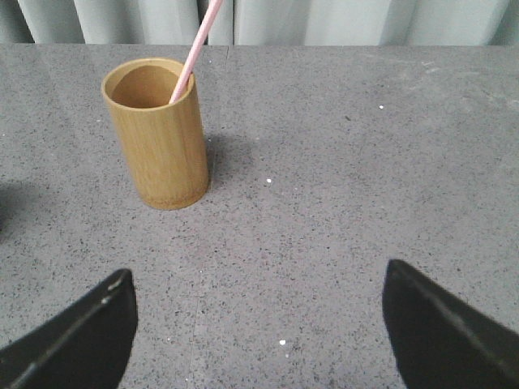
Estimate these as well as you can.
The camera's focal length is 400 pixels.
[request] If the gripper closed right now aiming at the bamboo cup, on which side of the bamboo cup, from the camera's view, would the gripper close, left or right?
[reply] right
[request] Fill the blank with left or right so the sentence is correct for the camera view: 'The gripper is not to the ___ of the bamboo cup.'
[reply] left
